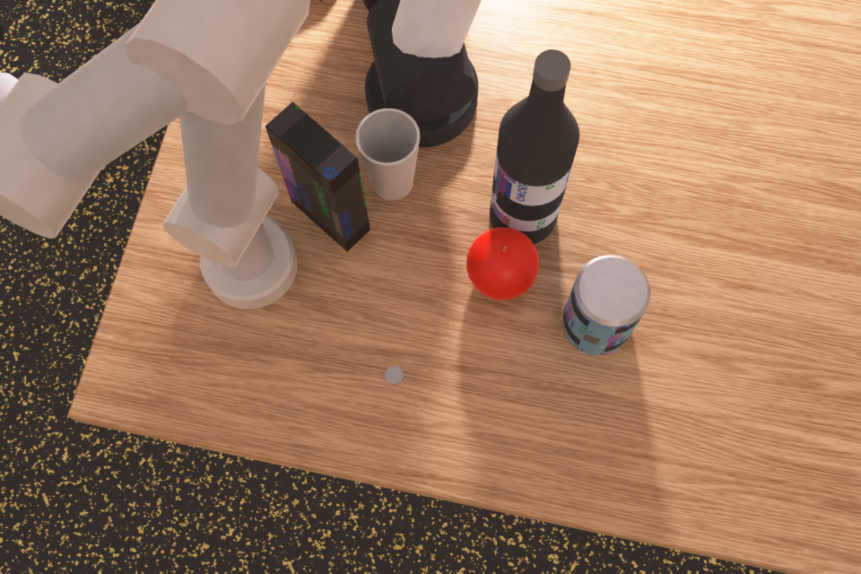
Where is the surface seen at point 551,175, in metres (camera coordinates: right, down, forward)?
(0.114, -0.105, 0.895)

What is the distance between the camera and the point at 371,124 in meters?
1.005

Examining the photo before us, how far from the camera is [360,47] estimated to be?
114.4 cm

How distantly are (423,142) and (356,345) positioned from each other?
24.7cm

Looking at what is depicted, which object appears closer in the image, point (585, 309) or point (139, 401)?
point (585, 309)

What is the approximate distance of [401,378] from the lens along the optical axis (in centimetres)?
100.3

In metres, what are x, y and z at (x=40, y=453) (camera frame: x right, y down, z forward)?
(-0.739, 0.315, 1.799)

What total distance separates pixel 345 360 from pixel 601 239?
0.313 metres

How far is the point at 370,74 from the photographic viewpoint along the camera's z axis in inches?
42.95

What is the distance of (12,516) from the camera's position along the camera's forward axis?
1760 mm

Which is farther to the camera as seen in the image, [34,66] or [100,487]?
[34,66]

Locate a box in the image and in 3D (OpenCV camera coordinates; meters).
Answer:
(320,176), at (-0.104, -0.105, 0.896)

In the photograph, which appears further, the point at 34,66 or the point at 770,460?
the point at 34,66

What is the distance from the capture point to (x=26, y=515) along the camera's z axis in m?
1.761

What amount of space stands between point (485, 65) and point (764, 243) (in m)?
0.383

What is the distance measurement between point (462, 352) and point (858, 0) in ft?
2.170

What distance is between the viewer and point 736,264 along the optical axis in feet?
3.428

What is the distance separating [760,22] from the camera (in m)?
1.150

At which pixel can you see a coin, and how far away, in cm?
[394,375], 100.4 cm
